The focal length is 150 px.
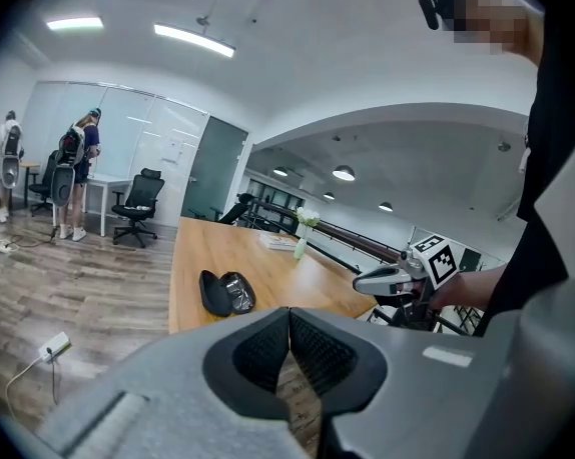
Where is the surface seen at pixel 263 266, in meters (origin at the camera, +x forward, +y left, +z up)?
(0.665, 0.107, -0.168)

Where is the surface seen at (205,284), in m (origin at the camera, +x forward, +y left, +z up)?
(0.360, 0.218, -0.146)

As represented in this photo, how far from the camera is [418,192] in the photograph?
3.911m

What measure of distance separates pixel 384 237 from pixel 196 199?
6518mm

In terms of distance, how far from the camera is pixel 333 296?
0.591 metres

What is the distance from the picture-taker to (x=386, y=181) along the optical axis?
437.8cm

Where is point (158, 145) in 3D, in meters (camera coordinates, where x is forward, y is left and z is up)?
(2.115, 2.387, 1.590)

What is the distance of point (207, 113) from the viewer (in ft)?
7.945

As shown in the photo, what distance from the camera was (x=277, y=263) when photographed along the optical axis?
0.749 m

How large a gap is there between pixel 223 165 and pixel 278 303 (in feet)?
10.930

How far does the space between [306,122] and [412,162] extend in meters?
2.970

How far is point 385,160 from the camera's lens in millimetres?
3441

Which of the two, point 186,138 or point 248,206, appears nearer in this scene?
point 248,206

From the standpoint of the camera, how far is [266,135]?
110.96 inches

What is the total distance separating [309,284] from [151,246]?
2.284 metres

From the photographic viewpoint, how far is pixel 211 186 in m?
3.008

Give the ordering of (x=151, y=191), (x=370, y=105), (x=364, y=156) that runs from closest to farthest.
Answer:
1. (x=370, y=105)
2. (x=151, y=191)
3. (x=364, y=156)

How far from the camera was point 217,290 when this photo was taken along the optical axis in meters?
0.383

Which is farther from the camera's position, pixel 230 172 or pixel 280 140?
pixel 230 172

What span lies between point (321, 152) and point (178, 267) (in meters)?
5.088

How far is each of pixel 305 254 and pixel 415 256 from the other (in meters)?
0.829

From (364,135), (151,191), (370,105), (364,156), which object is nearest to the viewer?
(370,105)

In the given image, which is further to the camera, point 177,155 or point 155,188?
point 177,155
